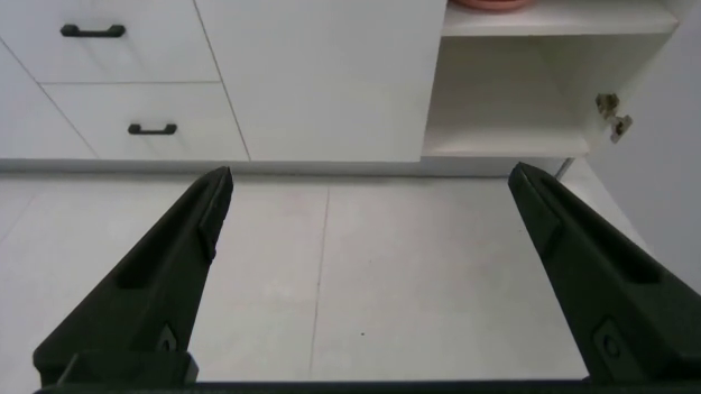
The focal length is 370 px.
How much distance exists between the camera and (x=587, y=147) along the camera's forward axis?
75.5cm

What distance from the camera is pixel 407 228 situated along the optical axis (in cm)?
79.7

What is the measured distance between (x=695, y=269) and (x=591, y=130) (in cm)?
31.6

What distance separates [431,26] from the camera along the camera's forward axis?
54.7 centimetres

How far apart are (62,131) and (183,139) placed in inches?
10.06

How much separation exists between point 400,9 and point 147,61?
1.382ft

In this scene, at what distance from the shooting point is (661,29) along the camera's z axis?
56.3 centimetres

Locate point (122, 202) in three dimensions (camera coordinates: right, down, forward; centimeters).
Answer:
(-54.4, 1.3, 86.0)

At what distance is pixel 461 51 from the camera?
3.347 ft

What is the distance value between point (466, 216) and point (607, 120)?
1.066ft

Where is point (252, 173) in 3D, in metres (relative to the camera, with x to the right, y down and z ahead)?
(-0.243, -0.059, 0.907)

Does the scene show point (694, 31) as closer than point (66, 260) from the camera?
Yes

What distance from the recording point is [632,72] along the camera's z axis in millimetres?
644

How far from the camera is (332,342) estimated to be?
0.651 metres

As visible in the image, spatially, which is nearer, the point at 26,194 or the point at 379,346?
the point at 379,346

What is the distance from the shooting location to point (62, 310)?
0.695 metres

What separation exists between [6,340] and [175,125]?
19.94 inches

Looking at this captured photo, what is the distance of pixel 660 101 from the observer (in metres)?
0.591

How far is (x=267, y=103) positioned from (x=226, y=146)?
0.493ft

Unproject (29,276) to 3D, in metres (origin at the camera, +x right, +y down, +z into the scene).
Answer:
(-0.670, 0.166, 0.745)
